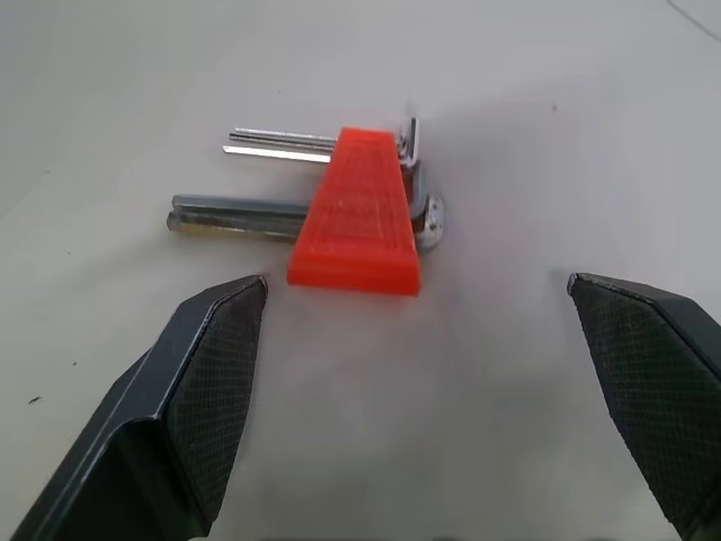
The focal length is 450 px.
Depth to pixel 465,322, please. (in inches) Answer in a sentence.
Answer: Relative to the camera, pixel 465,322 sits at a depth of 4.1 in.
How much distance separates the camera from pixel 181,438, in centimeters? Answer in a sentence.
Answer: Pixel 181,438 has a depth from the camera of 6.0 cm.
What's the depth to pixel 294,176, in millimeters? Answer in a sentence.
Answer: The camera is separated from pixel 294,176 by 121 mm.
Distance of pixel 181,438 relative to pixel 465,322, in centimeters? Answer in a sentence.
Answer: Pixel 465,322 and pixel 181,438 are 6.7 cm apart.
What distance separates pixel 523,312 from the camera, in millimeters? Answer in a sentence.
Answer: The z-distance from the camera to pixel 523,312 is 106 mm.
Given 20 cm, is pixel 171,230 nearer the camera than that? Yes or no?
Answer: Yes
